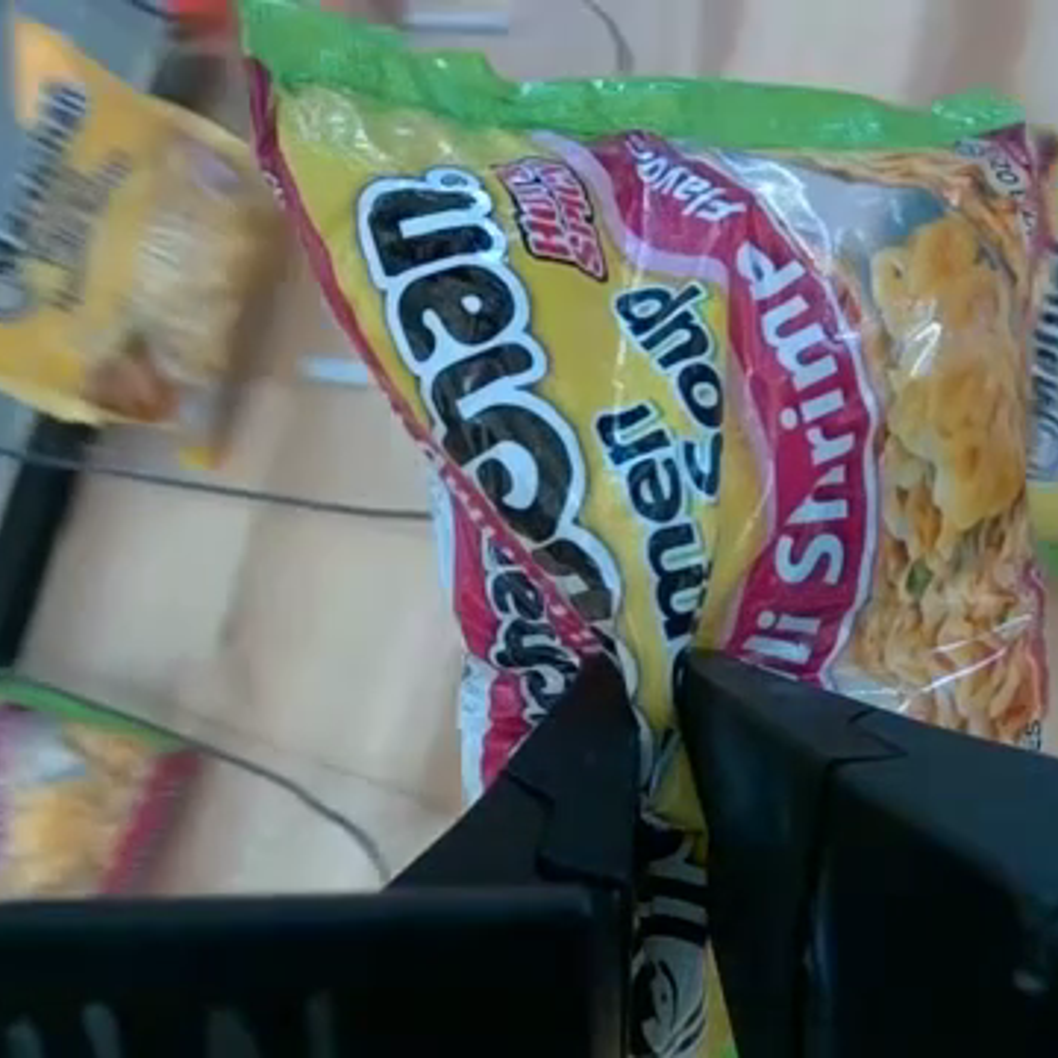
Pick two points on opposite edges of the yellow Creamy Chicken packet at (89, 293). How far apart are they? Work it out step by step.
True span ≈ 13.0 cm
Endpoints: (51, 414), (153, 97)
Span in the image = √((153 - 51)² + (414 - 97)²) = 333 px
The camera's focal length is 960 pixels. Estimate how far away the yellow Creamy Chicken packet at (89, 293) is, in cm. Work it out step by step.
Depth = focal length × true span / span in the image = 960 × 13.0 / 333 = 37.5 cm
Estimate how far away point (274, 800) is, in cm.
37.8
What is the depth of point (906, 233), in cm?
11.7
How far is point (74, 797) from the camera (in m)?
0.357
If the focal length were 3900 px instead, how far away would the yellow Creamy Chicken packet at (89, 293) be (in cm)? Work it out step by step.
Depth = focal length × true span / span in the image = 3900 × 13.0 / 333 = 152.3 cm
